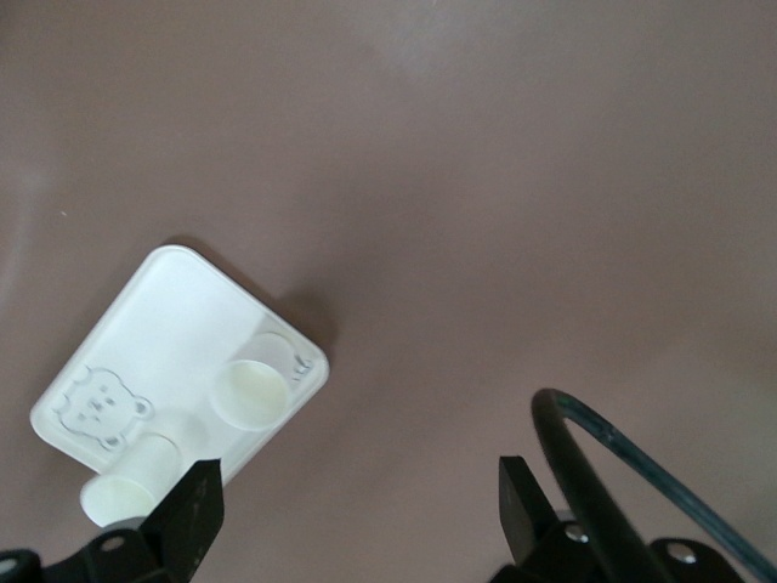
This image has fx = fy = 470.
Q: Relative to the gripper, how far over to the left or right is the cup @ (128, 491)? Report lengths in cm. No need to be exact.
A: 25 cm to the left, roughly.
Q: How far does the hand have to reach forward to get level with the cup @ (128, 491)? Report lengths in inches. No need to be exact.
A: 11 in ahead.
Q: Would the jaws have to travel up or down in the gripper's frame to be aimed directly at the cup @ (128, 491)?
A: Move the gripper down.
